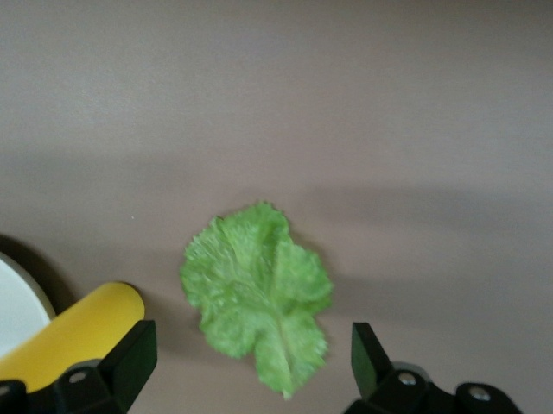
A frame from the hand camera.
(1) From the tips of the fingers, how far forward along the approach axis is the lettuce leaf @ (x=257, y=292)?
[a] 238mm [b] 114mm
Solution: b
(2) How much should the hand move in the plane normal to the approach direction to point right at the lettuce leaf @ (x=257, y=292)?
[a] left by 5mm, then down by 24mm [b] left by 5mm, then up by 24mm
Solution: a
